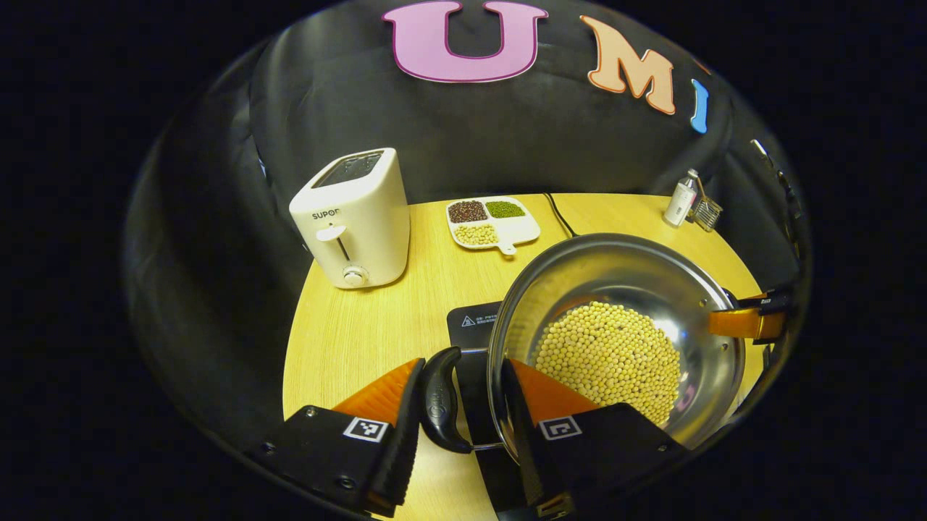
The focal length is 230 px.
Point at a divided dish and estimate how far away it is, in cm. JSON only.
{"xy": [521, 230], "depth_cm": 38.2}
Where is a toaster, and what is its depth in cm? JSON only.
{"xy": [353, 217], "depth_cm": 22.5}
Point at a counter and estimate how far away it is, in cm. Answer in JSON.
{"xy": [362, 325], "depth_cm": 26.1}
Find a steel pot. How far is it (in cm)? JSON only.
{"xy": [615, 289], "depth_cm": 20.9}
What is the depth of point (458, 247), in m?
0.368
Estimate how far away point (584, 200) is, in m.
0.484
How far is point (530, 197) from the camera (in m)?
0.485
